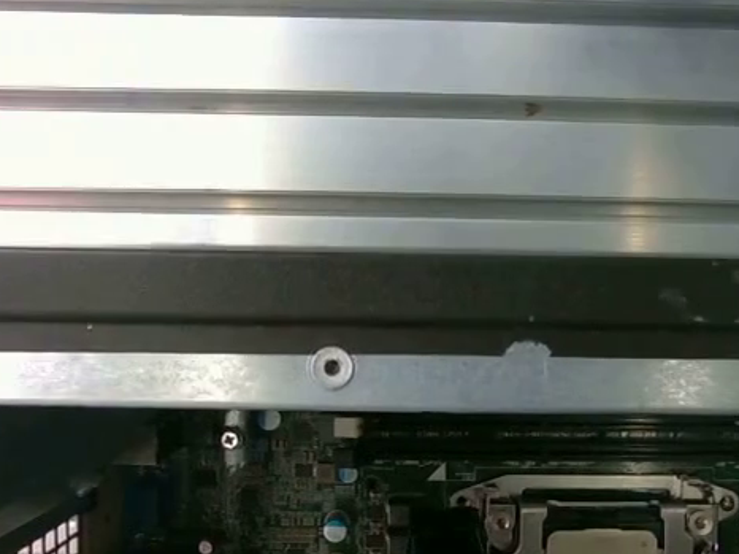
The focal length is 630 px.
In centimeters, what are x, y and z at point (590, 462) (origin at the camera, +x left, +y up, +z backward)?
(-7.8, -6.6, -21.7)

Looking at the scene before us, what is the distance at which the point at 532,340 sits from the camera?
2.88 inches

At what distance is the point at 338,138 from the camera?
0.827 feet

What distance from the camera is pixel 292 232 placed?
250 mm

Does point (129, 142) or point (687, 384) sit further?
point (129, 142)

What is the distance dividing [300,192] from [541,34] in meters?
0.12

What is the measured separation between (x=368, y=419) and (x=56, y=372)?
0.15 metres

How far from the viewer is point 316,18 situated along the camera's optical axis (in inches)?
10.00

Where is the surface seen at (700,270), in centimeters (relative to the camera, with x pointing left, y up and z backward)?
(-3.9, 0.1, -7.2)

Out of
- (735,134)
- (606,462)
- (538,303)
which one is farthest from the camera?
(735,134)

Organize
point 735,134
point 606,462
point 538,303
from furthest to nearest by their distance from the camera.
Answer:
point 735,134 → point 606,462 → point 538,303

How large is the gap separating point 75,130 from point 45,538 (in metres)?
0.16

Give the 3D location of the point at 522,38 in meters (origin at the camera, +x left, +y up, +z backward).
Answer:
(-0.062, 0.095, -0.251)

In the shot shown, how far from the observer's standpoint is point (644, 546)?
0.21 meters

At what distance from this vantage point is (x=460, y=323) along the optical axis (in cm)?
7.3

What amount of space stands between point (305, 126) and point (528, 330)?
0.643ft

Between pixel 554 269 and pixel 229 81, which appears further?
pixel 229 81

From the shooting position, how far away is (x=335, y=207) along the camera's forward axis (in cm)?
25.1

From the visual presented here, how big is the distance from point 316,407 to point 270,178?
188 millimetres

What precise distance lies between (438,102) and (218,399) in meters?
0.20

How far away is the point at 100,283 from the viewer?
2.90 inches

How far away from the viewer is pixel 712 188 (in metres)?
0.25

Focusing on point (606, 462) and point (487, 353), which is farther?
point (606, 462)
